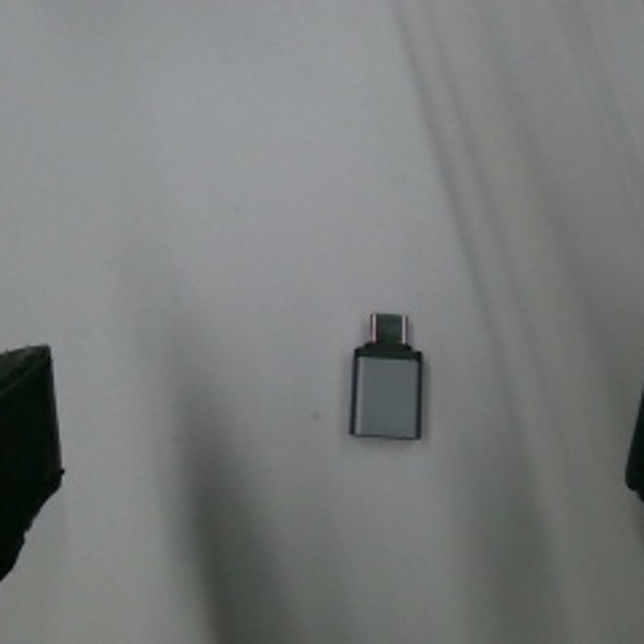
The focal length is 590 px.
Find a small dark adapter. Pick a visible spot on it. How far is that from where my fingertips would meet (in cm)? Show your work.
Where the fingertips would meet: at (329, 355), depth ≈ 11.2 cm
Small dark adapter: at (385, 363), depth ≈ 12.3 cm
Forward = object depth - fingertip depth = 12.3 - 11.2 = 1.1 cm
Right of the fingertips ≈ 1.3 cm
Down from the fingertips ≈ 0.2 cm
Distance = sqrt(forward^2 + right^2 + down^2) = sqrt(1.1^2 + 1.3^2 + 0.2^2) = 1.7 cm
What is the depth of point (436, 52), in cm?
14.7
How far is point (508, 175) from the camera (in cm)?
13.8
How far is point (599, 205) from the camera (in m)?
0.136
